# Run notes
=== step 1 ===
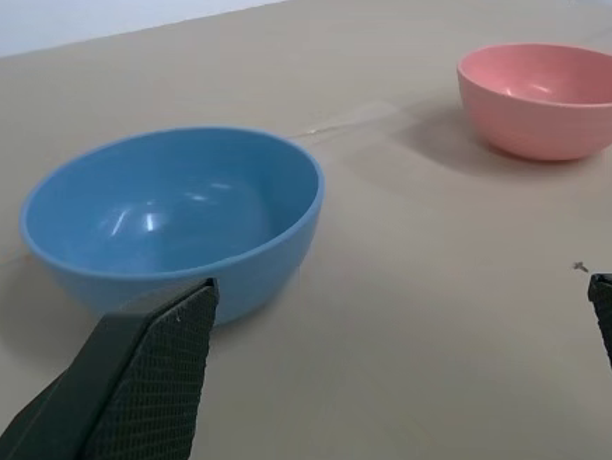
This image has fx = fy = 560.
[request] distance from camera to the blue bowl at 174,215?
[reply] 30.8cm
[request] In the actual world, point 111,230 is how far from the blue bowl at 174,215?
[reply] 3.3cm
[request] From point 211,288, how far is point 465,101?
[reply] 31.6cm
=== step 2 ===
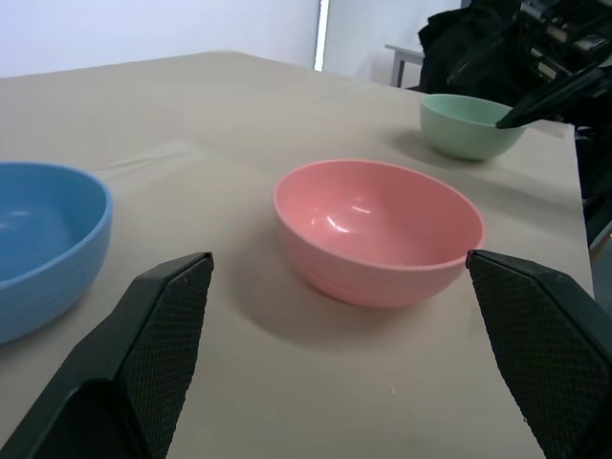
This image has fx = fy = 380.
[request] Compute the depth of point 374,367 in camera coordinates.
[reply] 20.2cm
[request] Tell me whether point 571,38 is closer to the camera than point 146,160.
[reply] yes
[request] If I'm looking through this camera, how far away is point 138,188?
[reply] 34.6cm
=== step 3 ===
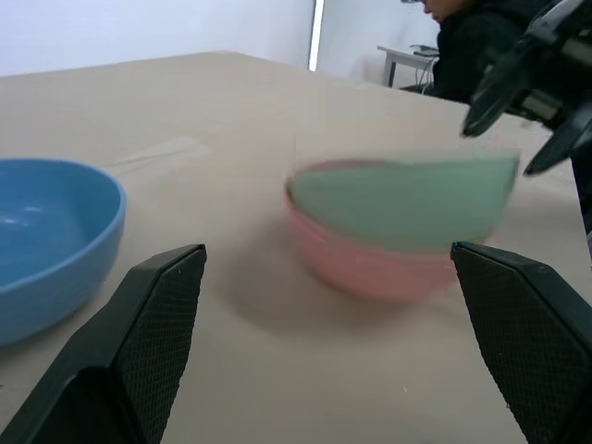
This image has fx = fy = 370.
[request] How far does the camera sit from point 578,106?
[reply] 19.0cm
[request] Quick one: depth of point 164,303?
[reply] 7.3cm
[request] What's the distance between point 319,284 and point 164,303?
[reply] 17.9cm
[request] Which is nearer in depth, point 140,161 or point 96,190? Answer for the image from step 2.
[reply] point 96,190
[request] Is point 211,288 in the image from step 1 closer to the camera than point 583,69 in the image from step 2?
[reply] yes
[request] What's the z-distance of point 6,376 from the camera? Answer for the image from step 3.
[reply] 17.3cm
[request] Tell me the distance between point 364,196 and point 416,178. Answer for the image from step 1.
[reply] 4.2cm
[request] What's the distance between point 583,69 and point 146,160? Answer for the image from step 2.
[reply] 39.6cm
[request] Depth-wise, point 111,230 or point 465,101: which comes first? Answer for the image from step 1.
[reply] point 111,230
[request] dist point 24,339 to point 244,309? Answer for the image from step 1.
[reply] 10.6cm
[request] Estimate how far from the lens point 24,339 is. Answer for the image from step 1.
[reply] 25.7cm
